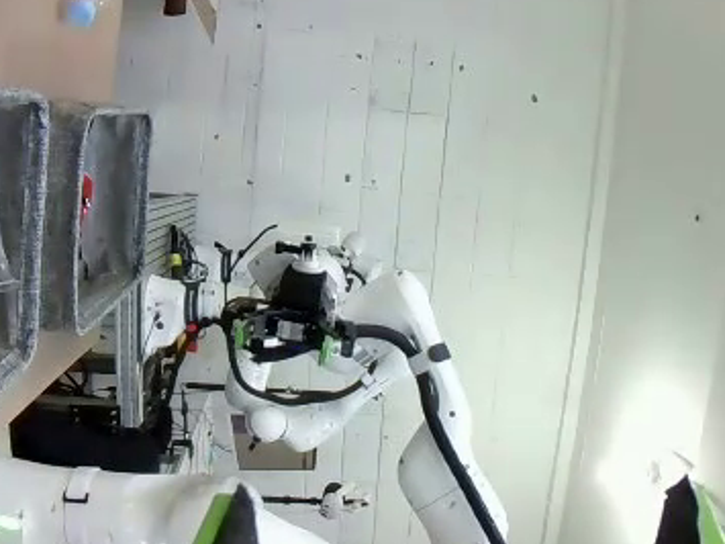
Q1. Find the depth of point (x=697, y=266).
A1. 2.7 metres

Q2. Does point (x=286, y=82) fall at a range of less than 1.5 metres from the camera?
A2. no

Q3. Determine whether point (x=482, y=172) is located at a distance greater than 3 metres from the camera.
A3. yes

